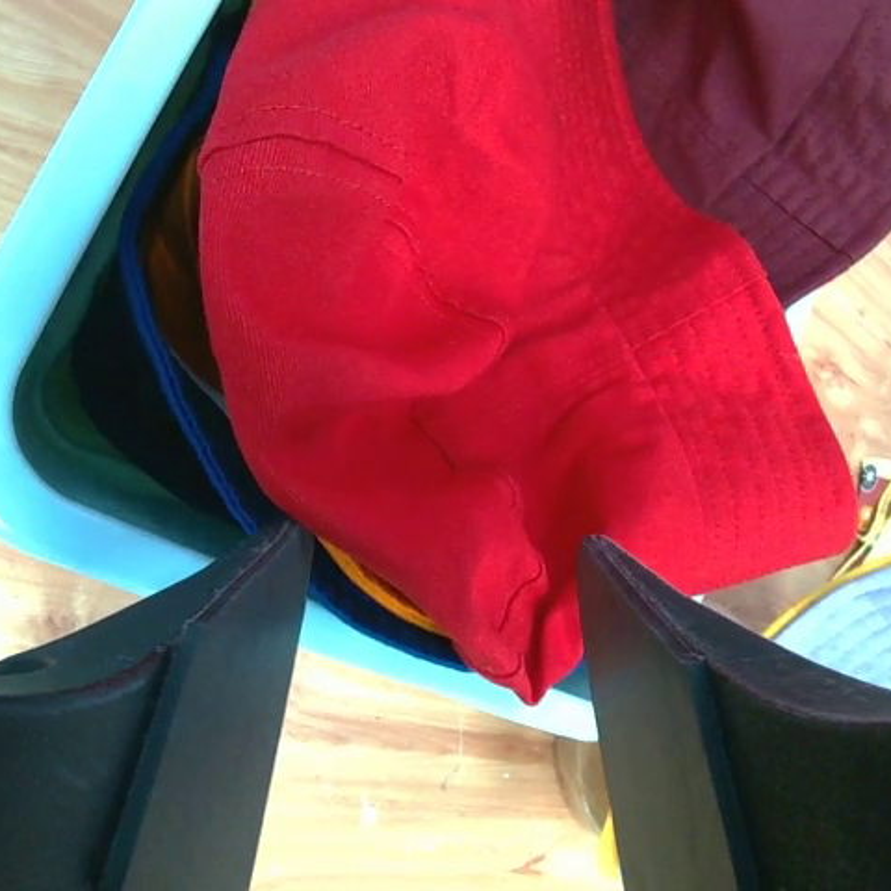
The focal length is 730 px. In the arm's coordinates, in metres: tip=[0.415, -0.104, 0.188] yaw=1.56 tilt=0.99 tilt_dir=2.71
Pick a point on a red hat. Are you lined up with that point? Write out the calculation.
Red hat: pixel (494, 353)
Where the gripper would land if lowered vertically: (416, 535)
Error right in the picture ~ 0.043 m
Error up in the picture ~ 0.045 m
Picture right, in the arm's axes = (cos(yaw), sin(yaw)) = (cos(1.56), sin(1.56)) = (0.011, 1.000)
Picture up, in the arm's axes = (-sin(yaw), cos(yaw)) = (-1.000, 0.011)
Move = error right * picture right + error up * picture up = 0.043 * (0.011, 1.000) + 0.045 * (-1.000, 0.011) = (-0.045, 0.043) m
Goal = tip + move = (0.415, -0.104) + (-0.045, 0.043) = (0.370, -0.061) m
Length of the move = sqrt((-0.045)**2 + 0.043**2) = 0.062 m
Lined up (within 0.02 m)? 0.062 >= 0.02, so no
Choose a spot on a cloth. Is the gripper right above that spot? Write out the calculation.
Cloth: pixel (147, 242)
Where the gripper would land if lowered vertically: (416, 535)
Error right in the picture ~ -0.051 m
Error up in the picture ~ 0.063 m
Picture right, in the arm's axes = (cos(yaw), sin(yaw)) = (cos(1.56), sin(1.56)) = (0.011, 1.000)
Picture up, in the arm's axes = (-sin(yaw), cos(yaw)) = (-1.000, 0.011)
Move = error right * picture right + error up * picture up = -0.051 * (0.011, 1.000) + 0.063 * (-1.000, 0.011) = (-0.064, -0.050) m
Goal = tip + move = (0.415, -0.104) + (-0.064, -0.050) = (0.351, -0.154) m
Length of the move = sqrt((-0.064)**2 + (-0.050)**2) = 0.081 m
Lined up (within 0.02 m)? 0.081 >= 0.02, so no
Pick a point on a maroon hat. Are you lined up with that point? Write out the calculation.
Maroon hat: pixel (799, 119)
Where the gripper would land if lowered vertically: (416, 535)
Error right in the picture ~ 0.148 m
Error up in the picture ~ 0.131 m
Picture right, in the arm's axes = (cos(yaw), sin(yaw)) = (cos(1.56), sin(1.56)) = (0.011, 1.000)
Picture up, in the arm's axes = (-sin(yaw), cos(yaw)) = (-1.000, 0.011)
Move = error right * picture right + error up * picture up = 0.148 * (0.011, 1.000) + 0.131 * (-1.000, 0.011) = (-0.129, 0.149) m
Goal = tip + move = (0.415, -0.104) + (-0.129, 0.149) = (0.286, 0.045) m
Length of the move = sqrt((-0.129)**2 + 0.149**2) = 0.197 m
Lined up (within 0.02 m)? 0.197 >= 0.02, so no
